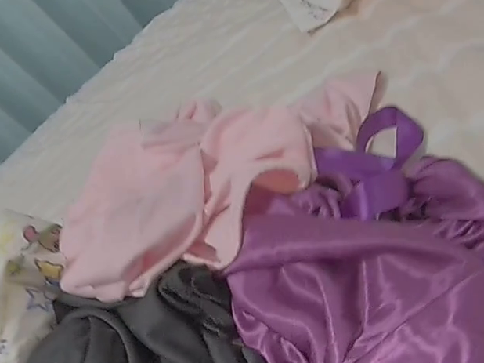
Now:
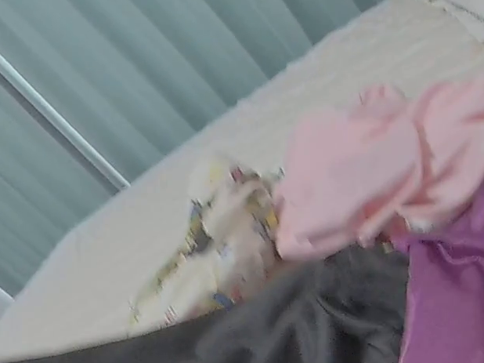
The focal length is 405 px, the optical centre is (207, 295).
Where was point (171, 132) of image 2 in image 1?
[6, 136]
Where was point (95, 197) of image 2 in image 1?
out of view
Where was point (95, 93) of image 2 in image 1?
out of view
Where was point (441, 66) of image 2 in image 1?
[261, 61]
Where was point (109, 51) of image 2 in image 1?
out of view
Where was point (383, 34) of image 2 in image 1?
[207, 20]
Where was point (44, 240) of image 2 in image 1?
out of view
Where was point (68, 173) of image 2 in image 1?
out of view
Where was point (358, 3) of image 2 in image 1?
out of view
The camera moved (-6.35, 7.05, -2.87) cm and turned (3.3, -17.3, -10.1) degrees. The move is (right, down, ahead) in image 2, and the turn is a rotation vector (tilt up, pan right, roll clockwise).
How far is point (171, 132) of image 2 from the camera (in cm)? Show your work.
Same point in image 1: (6, 136)
Lens distortion: too large to triangulate
Depth ≈ 168.4 cm
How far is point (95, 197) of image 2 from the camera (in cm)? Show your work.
Same point in image 1: out of view, so can't triangulate
Depth ≈ 204.8 cm
